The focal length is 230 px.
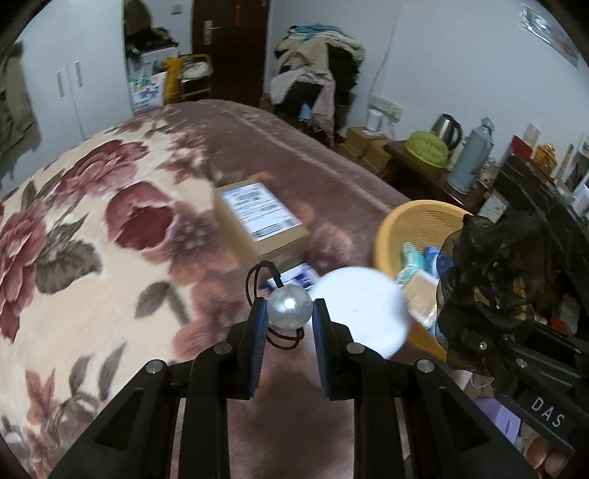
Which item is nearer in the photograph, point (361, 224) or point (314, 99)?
point (361, 224)

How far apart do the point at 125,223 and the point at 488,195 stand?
149.6 cm

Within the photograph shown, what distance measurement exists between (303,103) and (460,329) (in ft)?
5.28

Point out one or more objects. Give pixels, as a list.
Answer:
- bed (87, 260)
- pearl hair tie (289, 313)

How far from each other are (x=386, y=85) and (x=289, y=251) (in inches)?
61.45

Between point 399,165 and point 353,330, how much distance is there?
1144 millimetres

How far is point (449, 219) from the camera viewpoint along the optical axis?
351mm

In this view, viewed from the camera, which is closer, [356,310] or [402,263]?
[356,310]

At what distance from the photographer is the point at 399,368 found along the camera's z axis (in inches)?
2.70

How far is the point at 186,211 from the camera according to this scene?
0.43m

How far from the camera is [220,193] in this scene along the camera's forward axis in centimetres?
38.1

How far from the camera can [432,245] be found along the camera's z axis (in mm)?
373

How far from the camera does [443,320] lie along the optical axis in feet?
0.34

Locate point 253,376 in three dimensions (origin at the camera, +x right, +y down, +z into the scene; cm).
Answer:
(-1.5, 4.9, 7.2)

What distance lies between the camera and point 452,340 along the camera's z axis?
0.316ft

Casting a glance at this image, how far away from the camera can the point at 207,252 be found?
382mm

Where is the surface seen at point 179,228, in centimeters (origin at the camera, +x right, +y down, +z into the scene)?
(-21.8, -2.2, 40.3)

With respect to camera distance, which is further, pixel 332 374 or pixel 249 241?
pixel 249 241
